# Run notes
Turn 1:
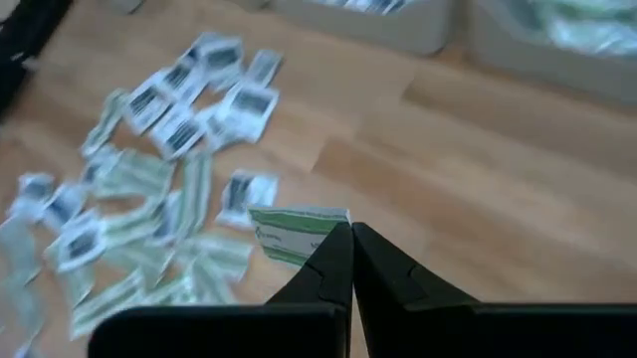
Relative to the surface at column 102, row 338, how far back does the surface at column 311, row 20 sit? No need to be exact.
Around 28cm
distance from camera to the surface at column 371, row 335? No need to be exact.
Around 8cm
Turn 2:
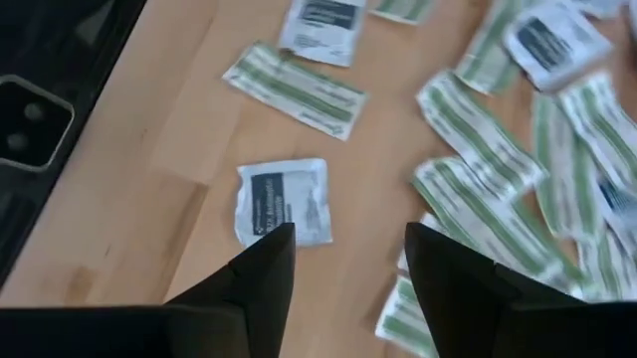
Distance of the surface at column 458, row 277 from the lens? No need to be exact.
Around 7cm
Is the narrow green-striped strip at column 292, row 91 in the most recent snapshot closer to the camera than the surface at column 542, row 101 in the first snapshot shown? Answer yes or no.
Yes
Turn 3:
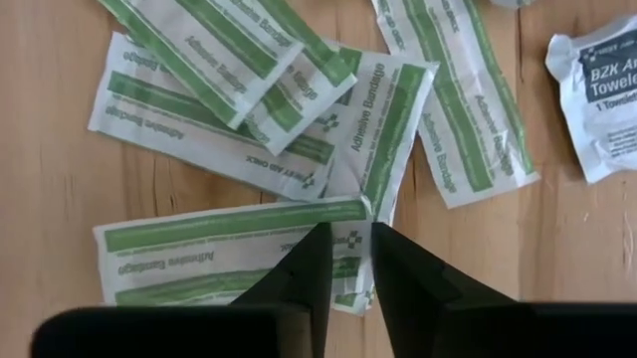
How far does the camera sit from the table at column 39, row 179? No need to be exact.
Around 11cm
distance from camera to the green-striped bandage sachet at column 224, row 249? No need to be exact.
Around 11cm
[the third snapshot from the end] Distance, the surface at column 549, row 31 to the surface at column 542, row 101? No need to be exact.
Around 5cm
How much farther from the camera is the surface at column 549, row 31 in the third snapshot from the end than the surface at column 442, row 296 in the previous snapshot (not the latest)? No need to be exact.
16cm
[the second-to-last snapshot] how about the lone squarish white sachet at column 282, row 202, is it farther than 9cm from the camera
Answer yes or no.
Yes
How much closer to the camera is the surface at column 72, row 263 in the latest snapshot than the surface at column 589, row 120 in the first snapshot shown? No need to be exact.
13cm
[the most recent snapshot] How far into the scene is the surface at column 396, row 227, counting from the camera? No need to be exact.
Around 11cm
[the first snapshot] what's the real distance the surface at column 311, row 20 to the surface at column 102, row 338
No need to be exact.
Around 33cm
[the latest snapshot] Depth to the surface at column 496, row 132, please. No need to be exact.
Around 11cm
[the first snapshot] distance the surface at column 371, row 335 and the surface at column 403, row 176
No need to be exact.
Around 20cm
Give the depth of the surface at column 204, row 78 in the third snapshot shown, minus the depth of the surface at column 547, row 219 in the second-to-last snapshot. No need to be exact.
-7cm
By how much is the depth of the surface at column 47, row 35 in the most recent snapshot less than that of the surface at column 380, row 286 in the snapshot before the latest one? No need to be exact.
7cm
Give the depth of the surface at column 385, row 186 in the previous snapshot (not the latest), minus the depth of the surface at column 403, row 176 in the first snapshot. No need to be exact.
-8cm
